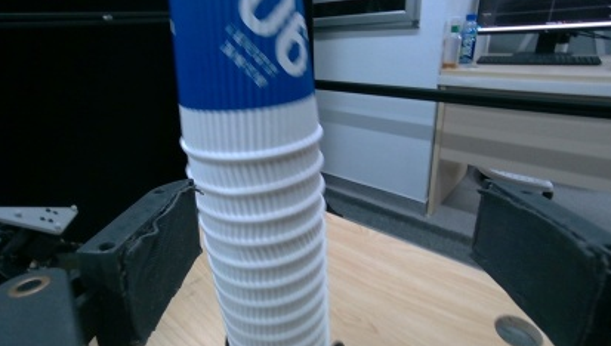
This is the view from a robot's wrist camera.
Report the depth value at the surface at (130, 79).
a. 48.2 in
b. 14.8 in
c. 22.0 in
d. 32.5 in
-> a
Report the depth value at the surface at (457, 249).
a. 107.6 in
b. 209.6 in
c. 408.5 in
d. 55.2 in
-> d
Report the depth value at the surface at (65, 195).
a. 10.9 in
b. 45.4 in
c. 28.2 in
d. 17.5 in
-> b
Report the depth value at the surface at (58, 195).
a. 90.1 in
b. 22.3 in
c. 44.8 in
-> c
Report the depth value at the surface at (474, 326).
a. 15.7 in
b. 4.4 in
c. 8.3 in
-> a
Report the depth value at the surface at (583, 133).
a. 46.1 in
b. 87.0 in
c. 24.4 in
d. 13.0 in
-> a
